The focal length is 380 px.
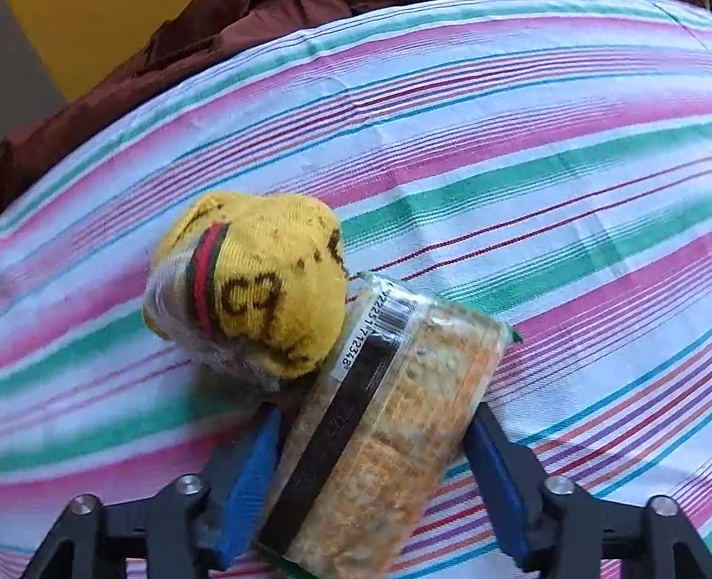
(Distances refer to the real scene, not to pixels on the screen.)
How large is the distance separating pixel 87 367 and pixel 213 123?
14.7cm

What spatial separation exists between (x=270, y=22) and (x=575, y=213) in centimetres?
28.8

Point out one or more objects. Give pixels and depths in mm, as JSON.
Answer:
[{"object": "tablecloth", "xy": [597, 198], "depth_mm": 142}, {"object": "cracker packet", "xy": [387, 445], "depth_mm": 105}, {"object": "yellow sock", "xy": [251, 283], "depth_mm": 98}]

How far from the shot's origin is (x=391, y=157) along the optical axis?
0.538 feet

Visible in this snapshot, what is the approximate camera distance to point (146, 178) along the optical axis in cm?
18.8

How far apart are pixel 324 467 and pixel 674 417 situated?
5.22 inches

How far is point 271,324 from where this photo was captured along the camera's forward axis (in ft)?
0.333

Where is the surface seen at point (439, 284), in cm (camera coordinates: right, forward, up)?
(3.1, 13.9, 0.2)

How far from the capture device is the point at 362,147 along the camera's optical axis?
0.555 ft

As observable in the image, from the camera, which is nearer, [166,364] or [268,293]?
[268,293]

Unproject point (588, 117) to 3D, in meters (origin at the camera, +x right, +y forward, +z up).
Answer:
(0.120, 0.159, 0.092)

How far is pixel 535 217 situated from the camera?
0.143m

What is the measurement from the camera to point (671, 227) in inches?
5.12

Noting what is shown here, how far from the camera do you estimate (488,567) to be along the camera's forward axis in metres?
0.099

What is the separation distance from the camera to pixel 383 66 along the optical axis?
0.189 meters

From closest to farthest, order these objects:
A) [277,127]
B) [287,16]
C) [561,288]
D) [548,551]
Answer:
1. [548,551]
2. [561,288]
3. [277,127]
4. [287,16]

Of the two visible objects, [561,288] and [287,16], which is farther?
[287,16]

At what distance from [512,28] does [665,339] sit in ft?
0.681
